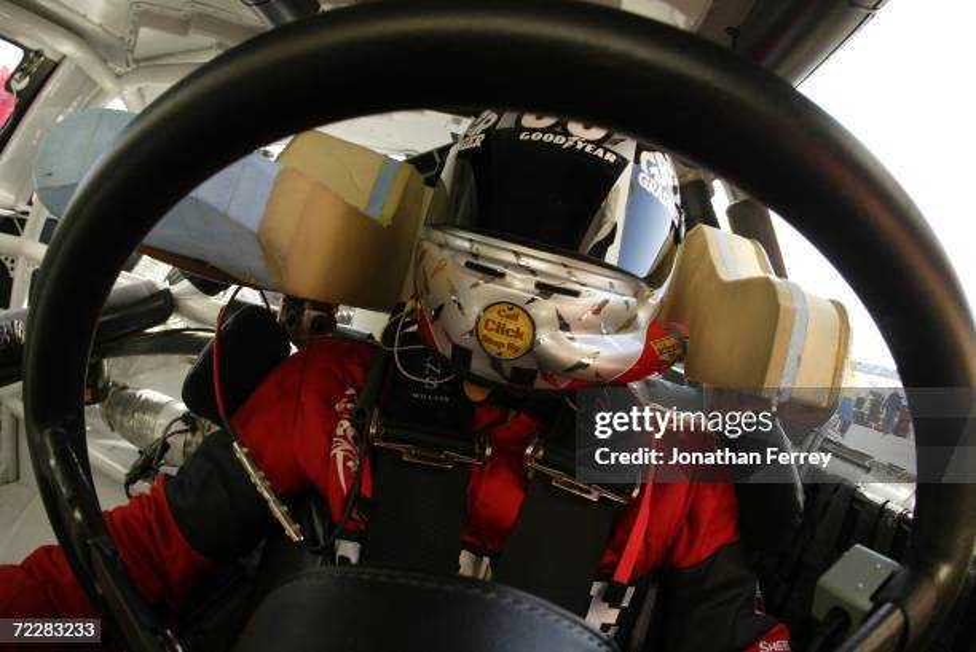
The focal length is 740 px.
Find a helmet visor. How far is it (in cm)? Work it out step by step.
Pixel: (563, 192)
Edge pixels: (445, 169), (678, 217)
Apparent span = sqrt((678 - 445)^2 + (217 - 169)^2) = 238 px
True span ≈ 21.3 cm
Depth = focal length * true span / apparent span = 740 * 21.3 / 238 = 66.2 cm
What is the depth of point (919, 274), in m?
0.243
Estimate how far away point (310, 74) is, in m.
0.231
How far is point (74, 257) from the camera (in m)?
0.275
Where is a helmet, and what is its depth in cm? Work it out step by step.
Pixel: (549, 255)
Edge pixels: (543, 386), (555, 118)
Apparent span = sqrt((555 - 543)^2 + (386 - 118)^2) = 268 px
True span ≈ 23.6 cm
Depth = focal length * true span / apparent span = 740 * 23.6 / 268 = 65.2 cm
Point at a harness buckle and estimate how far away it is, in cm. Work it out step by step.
Pixel: (570, 480)
Edge pixels: (525, 456), (629, 502)
Apparent span = sqrt((629 - 525)^2 + (502 - 456)^2) = 114 px
True span ≈ 10.1 cm
Depth = focal length * true span / apparent span = 740 * 10.1 / 114 = 65.6 cm
